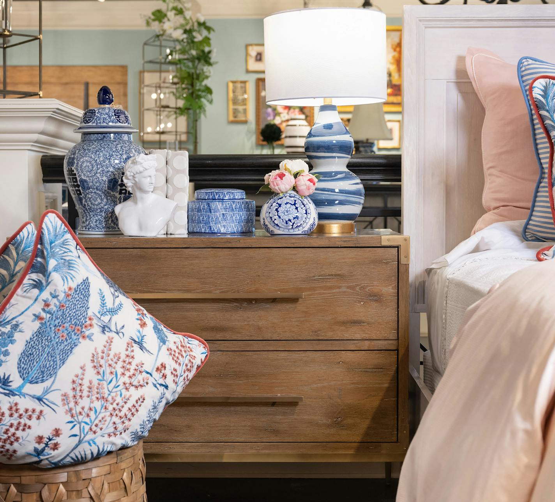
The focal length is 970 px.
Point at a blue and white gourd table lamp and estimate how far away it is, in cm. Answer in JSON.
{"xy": [327, 83], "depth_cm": 301.9}
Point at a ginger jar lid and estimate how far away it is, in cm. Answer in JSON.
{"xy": [105, 116], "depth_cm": 301.7}
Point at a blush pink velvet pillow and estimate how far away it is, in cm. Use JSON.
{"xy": [502, 138], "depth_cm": 315.8}
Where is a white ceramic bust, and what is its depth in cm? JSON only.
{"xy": [143, 200], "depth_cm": 291.4}
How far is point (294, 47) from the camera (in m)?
3.054
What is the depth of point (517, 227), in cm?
307.2
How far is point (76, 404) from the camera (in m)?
2.224
